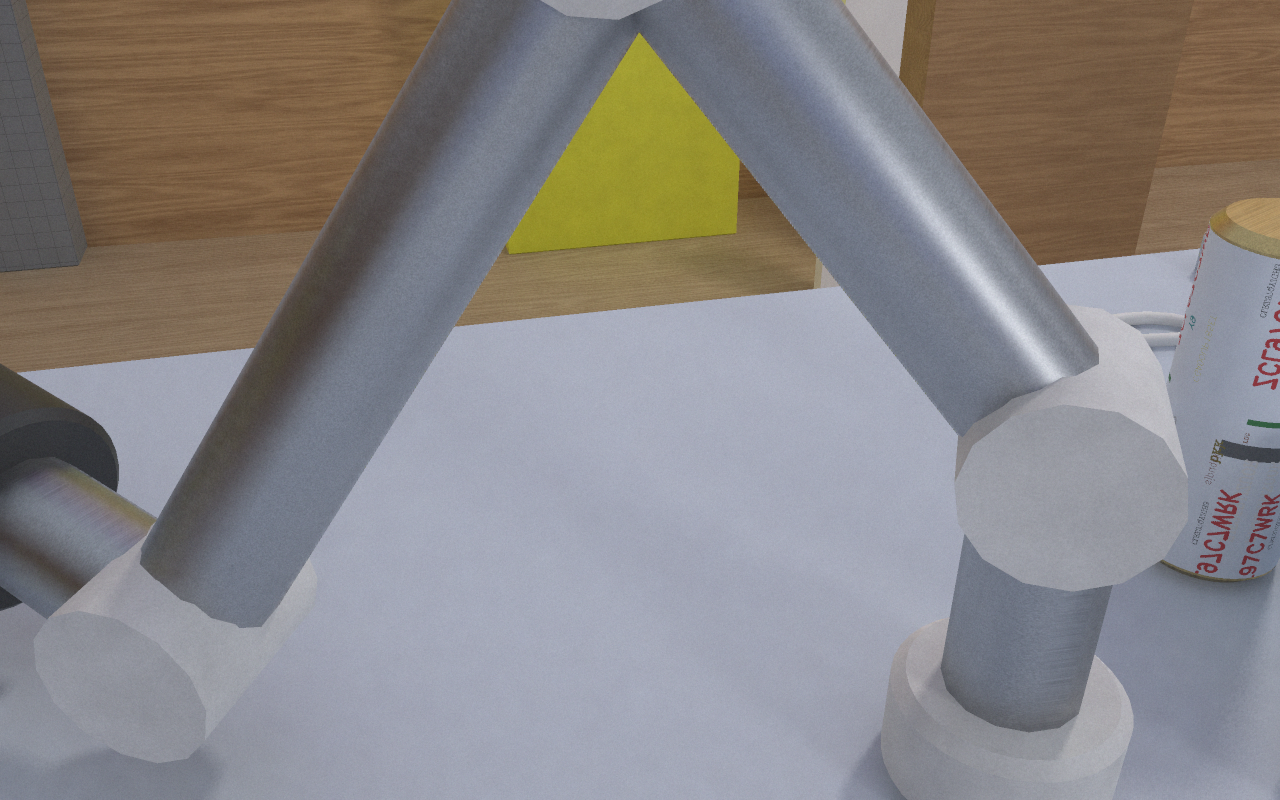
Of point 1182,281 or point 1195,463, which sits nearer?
point 1195,463

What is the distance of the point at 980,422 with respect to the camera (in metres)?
0.27

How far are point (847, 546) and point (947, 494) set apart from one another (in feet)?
0.20

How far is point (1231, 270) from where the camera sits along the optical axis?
14.79 inches

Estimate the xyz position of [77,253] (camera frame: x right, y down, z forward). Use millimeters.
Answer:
(-1267, -330, 2568)

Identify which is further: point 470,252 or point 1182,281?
point 1182,281

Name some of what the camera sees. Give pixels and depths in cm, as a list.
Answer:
- can [1231,399]: 38.9 cm

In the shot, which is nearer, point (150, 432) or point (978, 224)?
point (978, 224)

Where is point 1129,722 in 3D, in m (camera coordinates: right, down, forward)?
(0.137, 0.091, 0.320)

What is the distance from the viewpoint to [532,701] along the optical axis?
0.37 metres

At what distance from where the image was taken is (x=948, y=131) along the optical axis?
2.27m

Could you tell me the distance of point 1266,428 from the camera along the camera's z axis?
1.273 feet

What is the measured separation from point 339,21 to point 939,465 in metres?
2.38

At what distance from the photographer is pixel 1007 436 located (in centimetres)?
26.3

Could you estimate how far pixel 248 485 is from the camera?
28.6 centimetres

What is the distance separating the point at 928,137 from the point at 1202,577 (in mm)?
252

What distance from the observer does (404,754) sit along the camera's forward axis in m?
0.35
